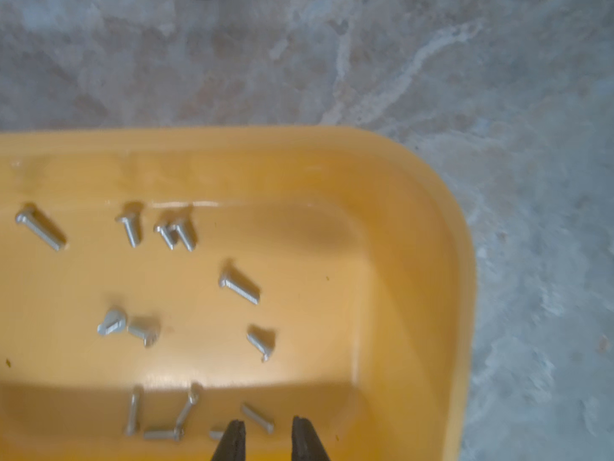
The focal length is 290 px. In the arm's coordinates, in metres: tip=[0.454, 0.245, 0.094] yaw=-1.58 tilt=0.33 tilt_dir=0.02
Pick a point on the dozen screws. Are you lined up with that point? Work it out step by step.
Dozen screws: pixel (239, 285)
Where the gripper would land: (271, 345)
Error right in the picture ≈ -0.018 m
Error up in the picture ≈ 0.034 m
Picture right, in the arm's axes = (cos(yaw), sin(yaw)) = (cos(-1.58), sin(-1.58)) = (-0.009, -1.000)
Picture up, in the arm's axes = (-sin(yaw), cos(yaw)) = (1.000, -0.009)
Move = error right × picture right + error up × picture up = -0.018 × (-0.009, -1.000) + 0.034 × (1.000, -0.009) = (0.034, 0.018) m
Goal = tip + move = (0.454, 0.245) + (0.034, 0.018) = (0.488, 0.263) m
Length of the move = √(0.034² + 0.018²) = 0.038 m
Lined up (within 0.02 m)? 0.038 ≥ 0.02, so no
